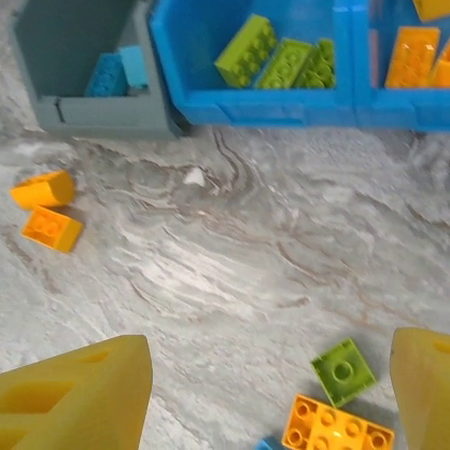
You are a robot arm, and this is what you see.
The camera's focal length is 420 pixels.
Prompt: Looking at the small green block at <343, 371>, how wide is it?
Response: 3.2cm

